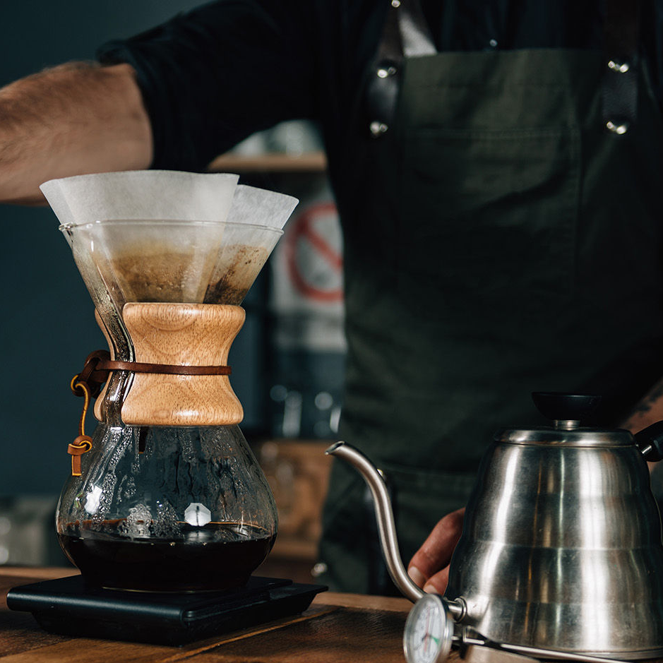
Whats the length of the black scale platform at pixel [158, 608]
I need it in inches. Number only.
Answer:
7.4
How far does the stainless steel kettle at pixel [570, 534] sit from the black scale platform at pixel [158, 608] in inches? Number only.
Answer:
9.4
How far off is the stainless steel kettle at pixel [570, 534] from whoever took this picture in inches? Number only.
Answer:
38.8
